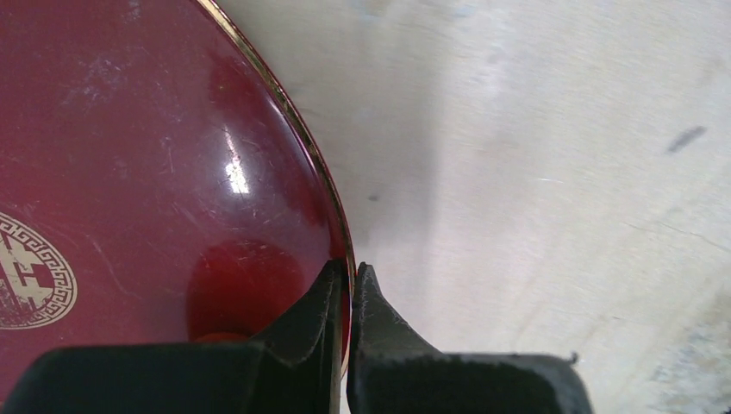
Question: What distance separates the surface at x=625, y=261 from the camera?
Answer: 7 in

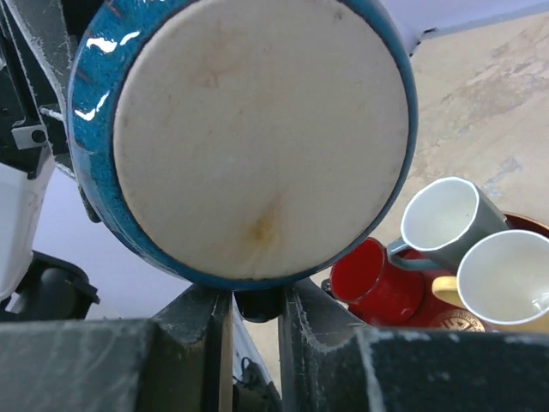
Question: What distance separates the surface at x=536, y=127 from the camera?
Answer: 18 in

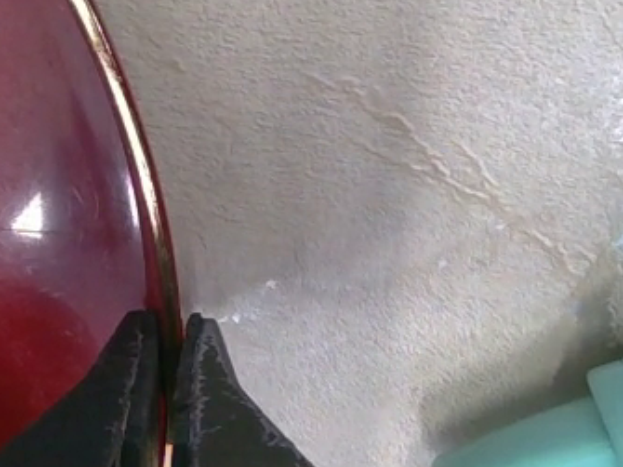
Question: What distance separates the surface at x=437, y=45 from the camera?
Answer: 5 in

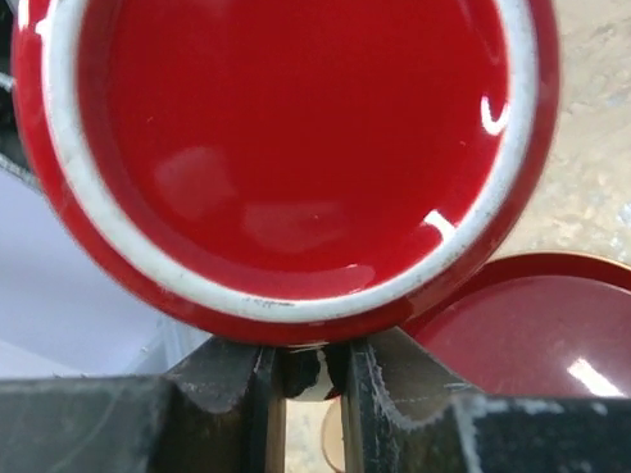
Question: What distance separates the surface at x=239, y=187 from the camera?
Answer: 3 in

